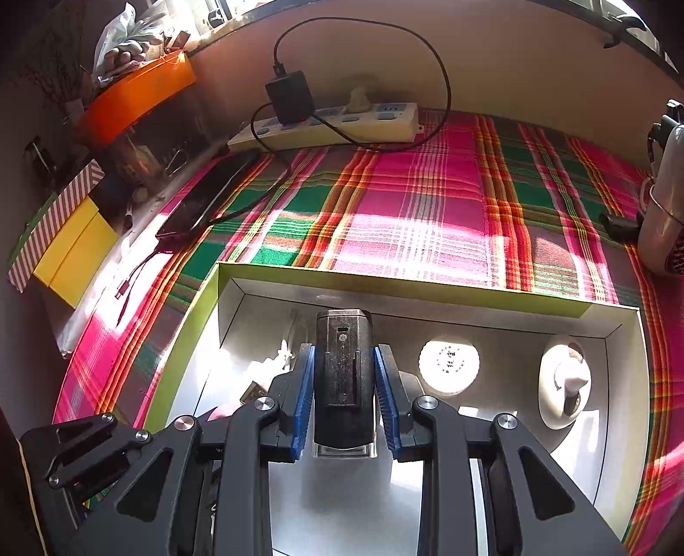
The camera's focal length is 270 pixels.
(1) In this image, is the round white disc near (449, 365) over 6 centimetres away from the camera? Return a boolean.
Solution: true
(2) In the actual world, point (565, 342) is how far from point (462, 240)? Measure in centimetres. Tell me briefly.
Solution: Just about 9.6 centimetres.
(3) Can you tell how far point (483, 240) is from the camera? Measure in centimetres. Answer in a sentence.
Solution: I'd say 16.0 centimetres.
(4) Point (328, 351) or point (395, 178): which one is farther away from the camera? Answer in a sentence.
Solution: Point (395, 178) is the farther one.
